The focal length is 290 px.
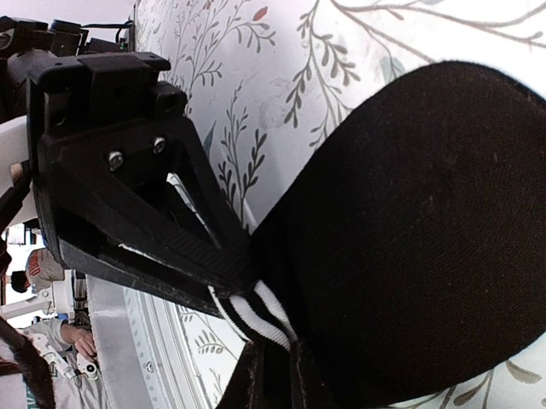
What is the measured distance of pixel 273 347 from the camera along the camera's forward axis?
0.266ft

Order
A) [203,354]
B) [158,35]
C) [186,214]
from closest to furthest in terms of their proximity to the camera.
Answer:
[186,214] → [203,354] → [158,35]

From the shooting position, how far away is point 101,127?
0.094 metres

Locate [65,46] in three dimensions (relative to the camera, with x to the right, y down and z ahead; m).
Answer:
(-0.261, -0.195, 0.262)

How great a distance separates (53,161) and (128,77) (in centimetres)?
4.2

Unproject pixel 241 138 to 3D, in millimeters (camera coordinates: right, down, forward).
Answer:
(-15, -29, 131)

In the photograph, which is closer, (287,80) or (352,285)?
(352,285)

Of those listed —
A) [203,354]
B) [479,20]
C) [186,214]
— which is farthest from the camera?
[203,354]

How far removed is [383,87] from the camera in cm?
8.0

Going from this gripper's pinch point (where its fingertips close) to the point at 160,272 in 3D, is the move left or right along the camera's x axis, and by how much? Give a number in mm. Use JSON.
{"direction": "left", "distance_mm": 42}

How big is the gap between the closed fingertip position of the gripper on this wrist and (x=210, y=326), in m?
0.063

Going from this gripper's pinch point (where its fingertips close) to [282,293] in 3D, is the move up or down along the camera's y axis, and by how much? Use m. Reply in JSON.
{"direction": "up", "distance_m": 0.021}

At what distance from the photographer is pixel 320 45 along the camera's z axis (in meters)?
0.099

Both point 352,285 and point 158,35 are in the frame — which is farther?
point 158,35

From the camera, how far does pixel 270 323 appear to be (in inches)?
3.43

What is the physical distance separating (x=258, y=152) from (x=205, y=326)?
0.098 m

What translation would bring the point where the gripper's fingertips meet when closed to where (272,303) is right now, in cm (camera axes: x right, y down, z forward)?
(-0.2, -2.0, -0.4)

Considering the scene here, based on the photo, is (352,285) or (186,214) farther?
(186,214)

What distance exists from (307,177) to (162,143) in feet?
0.192

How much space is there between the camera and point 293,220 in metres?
0.100

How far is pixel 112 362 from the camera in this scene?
1.194ft

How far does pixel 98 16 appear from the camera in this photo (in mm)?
439

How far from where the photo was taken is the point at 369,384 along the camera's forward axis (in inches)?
2.87

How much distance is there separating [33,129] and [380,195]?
12.0 centimetres

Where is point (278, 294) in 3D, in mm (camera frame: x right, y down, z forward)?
(1, 31, 96)

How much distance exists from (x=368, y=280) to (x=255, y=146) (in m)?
0.074
